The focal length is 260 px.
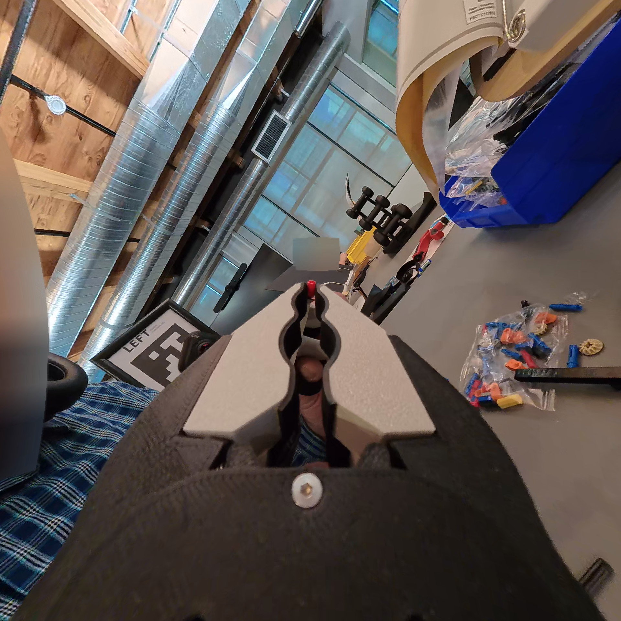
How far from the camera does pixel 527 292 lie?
275 millimetres

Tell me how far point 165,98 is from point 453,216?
9.297 feet

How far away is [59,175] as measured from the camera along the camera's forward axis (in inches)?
93.89

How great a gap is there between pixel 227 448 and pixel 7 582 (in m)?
0.24

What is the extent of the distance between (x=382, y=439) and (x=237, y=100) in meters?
3.75

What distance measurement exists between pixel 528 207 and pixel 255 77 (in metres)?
3.68

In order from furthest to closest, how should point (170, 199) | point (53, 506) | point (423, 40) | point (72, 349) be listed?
1. point (72, 349)
2. point (170, 199)
3. point (53, 506)
4. point (423, 40)

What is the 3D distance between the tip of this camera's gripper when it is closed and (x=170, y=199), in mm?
3634

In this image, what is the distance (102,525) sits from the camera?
1.88 inches

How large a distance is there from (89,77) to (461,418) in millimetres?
3488

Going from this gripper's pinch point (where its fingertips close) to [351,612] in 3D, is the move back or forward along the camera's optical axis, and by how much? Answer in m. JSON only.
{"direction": "back", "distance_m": 0.116}

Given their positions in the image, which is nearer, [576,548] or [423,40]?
[576,548]

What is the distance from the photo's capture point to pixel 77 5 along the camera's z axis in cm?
166.8

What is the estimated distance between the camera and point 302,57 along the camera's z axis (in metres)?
4.11

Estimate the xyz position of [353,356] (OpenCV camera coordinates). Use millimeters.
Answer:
(14, 15, 86)

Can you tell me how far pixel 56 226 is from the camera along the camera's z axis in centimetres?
265.9

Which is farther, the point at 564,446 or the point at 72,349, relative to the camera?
the point at 72,349

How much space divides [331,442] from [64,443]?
0.26 metres

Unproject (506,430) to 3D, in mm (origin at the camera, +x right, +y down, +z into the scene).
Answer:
(151, 92, 200)

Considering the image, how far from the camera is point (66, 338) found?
116.93 inches

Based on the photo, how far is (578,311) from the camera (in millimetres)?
211

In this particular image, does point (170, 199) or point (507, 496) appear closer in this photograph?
point (507, 496)

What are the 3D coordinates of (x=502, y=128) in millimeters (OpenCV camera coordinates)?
(223, -212, 303)

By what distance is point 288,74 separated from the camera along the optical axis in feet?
13.55

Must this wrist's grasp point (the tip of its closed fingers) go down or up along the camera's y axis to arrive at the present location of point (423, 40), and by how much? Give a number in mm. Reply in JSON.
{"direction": "up", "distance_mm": 150}

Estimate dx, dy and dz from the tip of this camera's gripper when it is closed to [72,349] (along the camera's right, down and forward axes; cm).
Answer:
(-344.2, 58.3, 361.2)

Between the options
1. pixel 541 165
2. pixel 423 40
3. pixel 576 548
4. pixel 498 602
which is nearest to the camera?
pixel 498 602
